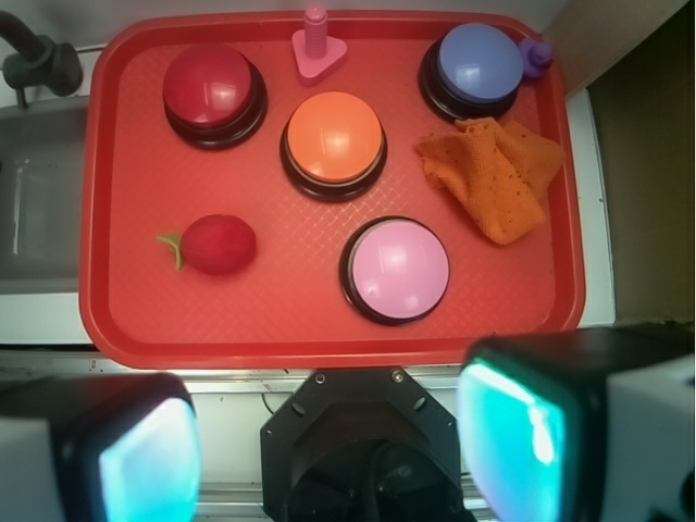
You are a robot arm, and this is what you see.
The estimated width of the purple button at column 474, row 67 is 0.071m.
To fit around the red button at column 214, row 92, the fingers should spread 0.073m.
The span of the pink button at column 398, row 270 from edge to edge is 0.084m.
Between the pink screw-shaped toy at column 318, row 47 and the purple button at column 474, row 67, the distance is 0.126m.
